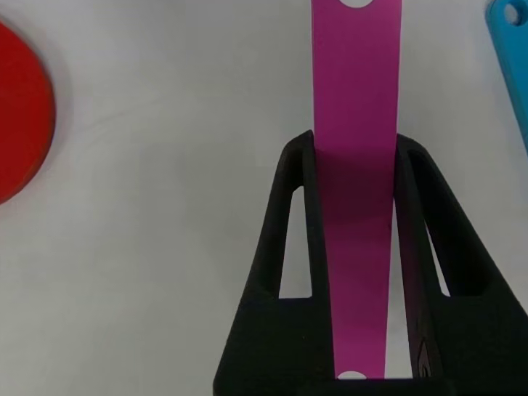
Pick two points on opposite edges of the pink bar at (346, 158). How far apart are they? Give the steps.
Actual size ≈ 1.9 cm
Opposite edges: (315, 158), (394, 158)
Size in the image = 394 - 315 = 79 px
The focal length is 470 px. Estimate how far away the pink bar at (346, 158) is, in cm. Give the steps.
Distance = focal length · actual size / size in the image = 470 · 1.9 / 79 = 11.3 cm
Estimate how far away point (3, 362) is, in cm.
15.0
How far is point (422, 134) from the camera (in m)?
0.17
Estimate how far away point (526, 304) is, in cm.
17.8
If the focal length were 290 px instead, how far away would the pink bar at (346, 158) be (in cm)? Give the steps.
Distance = focal length · actual size / size in the image = 290 · 1.9 / 79 = 7.0 cm
